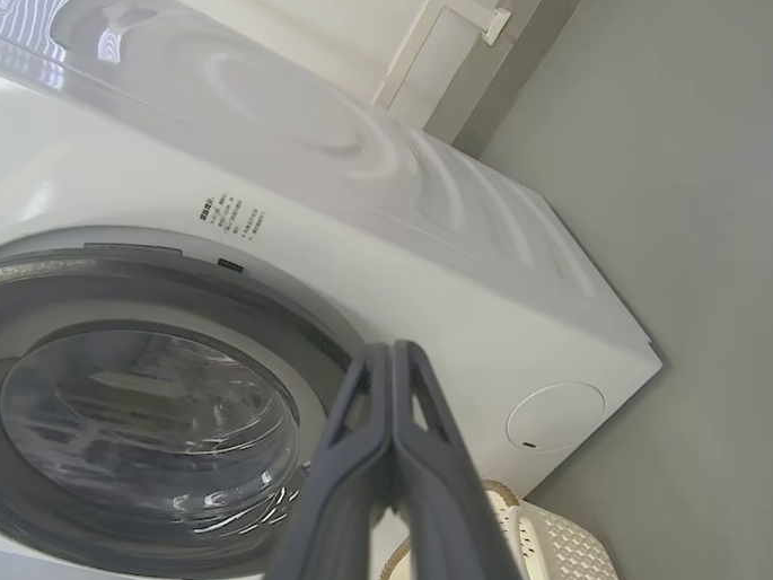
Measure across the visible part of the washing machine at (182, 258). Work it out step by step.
Real size ≈ 59.7 cm
Edge pixels: (117, 572), (231, 30)
Size in pixels = √((231 - 117)² + (572 - 30)²) = 554 px
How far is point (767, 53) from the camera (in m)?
0.56
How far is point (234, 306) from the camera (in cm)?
39.9
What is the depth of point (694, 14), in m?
0.68
